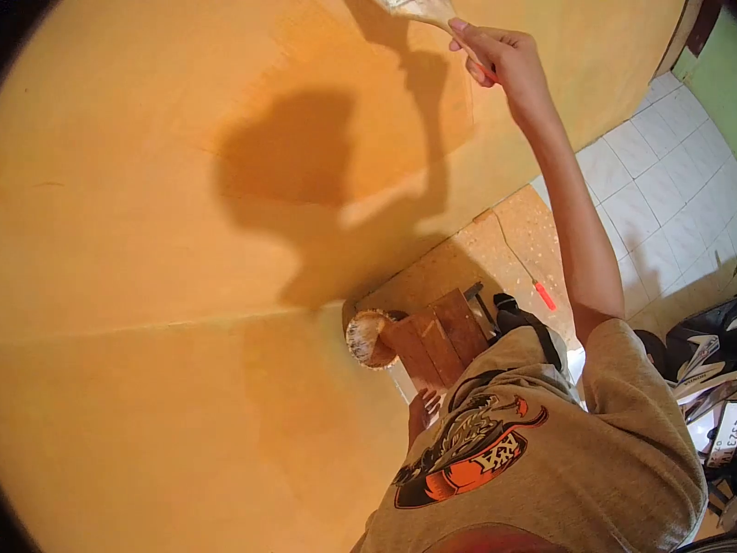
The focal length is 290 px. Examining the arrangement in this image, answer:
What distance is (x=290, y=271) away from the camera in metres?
0.920

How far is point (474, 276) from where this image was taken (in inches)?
53.85

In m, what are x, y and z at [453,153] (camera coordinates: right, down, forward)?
(0.229, -0.346, 0.714)

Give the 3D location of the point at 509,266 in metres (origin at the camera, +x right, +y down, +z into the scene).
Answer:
(0.686, -0.051, 1.273)

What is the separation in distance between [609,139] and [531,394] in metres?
1.564

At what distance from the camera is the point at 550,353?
412mm

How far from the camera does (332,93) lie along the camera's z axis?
36.3 centimetres

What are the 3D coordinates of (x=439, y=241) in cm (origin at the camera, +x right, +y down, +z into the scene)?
(36.1, -18.1, 142.1)

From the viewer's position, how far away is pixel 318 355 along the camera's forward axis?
110.9cm

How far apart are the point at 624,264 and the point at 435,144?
1.180 metres

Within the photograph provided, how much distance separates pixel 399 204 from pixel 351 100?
1.620ft

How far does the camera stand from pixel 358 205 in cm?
74.2

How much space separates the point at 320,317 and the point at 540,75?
51.51 inches

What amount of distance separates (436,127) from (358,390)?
1.035 m

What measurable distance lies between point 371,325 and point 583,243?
1.340 metres

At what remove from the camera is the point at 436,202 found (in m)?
1.002

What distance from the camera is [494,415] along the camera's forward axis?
0.320 m

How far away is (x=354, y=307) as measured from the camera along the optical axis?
1.715 m
